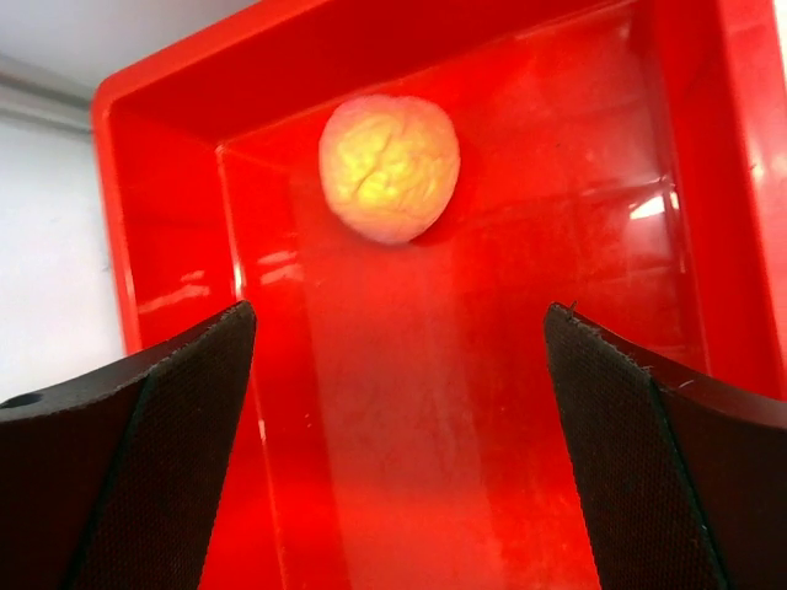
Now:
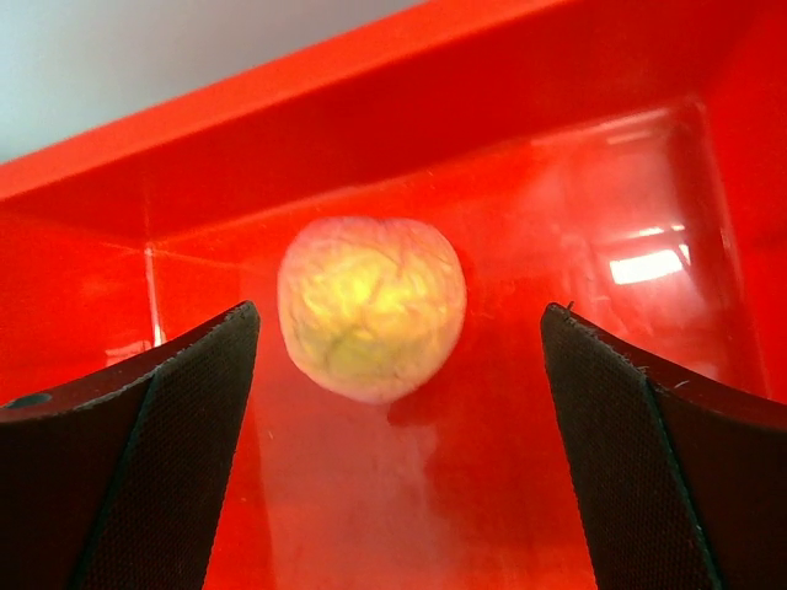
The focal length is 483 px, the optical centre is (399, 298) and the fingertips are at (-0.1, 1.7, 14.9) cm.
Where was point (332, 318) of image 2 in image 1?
[358, 164]
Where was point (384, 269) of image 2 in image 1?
[393, 127]
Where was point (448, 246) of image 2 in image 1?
[444, 115]
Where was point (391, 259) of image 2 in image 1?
[398, 120]
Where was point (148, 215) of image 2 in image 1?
[221, 117]
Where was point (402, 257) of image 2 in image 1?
[407, 119]
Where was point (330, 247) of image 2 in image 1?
[355, 114]
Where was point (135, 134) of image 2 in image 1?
[214, 39]
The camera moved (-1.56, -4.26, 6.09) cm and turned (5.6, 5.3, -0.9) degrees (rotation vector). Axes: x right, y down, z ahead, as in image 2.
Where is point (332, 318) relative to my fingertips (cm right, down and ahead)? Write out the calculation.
Match in image 1: (358, 164)
Lens distortion: small
Corrected for the turn = (358, 164) rotated by (-5.6, -5.3, 0.9) degrees = (316, 211)
Parallax in y = 211 - 318 = -107 px
Pixels from centre = 211 - 298 = -87 px
Depth = (focal length * move down - pixels from centre * move ahead) / parallax = (483 * (-4.26) - (-87) * 6.09) / (-107) = (-2057.58 - (-529.83)) / (-107) = -1527.75 / (-107) = 14.3 cm
Right of the camera = (x - centre x) * depth / focal length = (332 - 399) * 14.3 / 483 = -2.0 cm
Down from the camera = (y - centre y) * depth / focal length = (318 - 298) * 14.3 / 483 = 0.6 cm
Offset = (right, down, depth) - fingertips = (-2.0, 0.6, 14.3) - (-0.1, 1.7, 14.9) = (-1.9, -1.1, -0.6) cm
Between the fingers? maybe
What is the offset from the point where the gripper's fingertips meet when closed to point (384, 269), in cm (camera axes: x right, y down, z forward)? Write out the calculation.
Match in image 1: (393, 127)
Lens distortion: small
Corrected for the turn = (393, 127) rotated by (-5.6, -5.3, 0.9) degrees = (351, 177)
Parallax in y = 177 - 269 = -92 px
Pixels from centre = 177 - 298 = -121 px
Depth = (focal length * move down - pixels from centre * move ahead) / parallax = (483 * (-4.26) - (-121) * 6.09) / (-92) = (-2057.58 - (-736.89)) / (-92) = -1320.69 / (-92) = 14.4 cm
Right of the camera = (x - centre x) * depth / focal length = (384 - 399) * 14.4 / 483 = -0.4 cm
Down from the camera = (y - centre y) * depth / focal length = (269 - 298) * 14.4 / 483 = -0.9 cm
Offset = (right, down, depth) - fingertips = (-0.4, -0.9, 14.4) - (-0.1, 1.7, 14.9) = (-0.3, -2.6, -0.5) cm
Between the fingers? no
